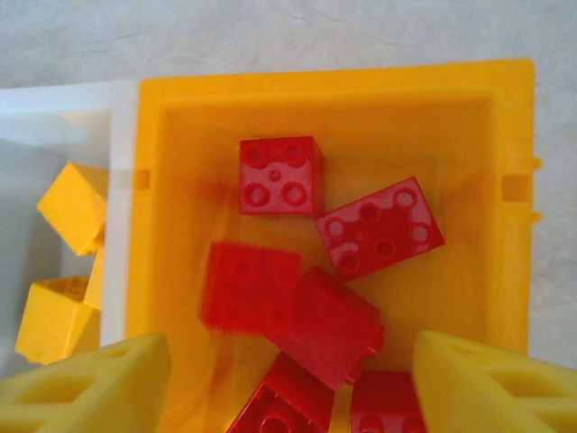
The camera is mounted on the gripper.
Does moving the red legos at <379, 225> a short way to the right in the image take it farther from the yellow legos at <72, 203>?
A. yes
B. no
A
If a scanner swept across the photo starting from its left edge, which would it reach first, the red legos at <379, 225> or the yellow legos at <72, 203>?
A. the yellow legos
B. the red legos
A
